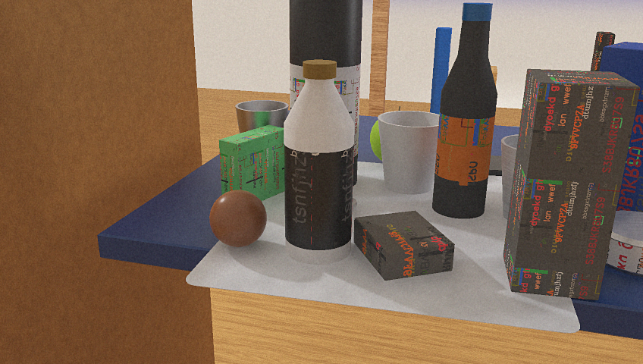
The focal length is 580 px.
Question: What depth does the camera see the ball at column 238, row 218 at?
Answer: 55.1 cm

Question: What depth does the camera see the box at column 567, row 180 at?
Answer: 46.4 cm

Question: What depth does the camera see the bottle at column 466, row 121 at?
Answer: 61.8 cm

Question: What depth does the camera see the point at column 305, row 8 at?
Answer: 66.2 cm

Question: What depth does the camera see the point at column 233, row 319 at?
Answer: 192.2 cm

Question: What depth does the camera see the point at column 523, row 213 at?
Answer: 48.0 cm

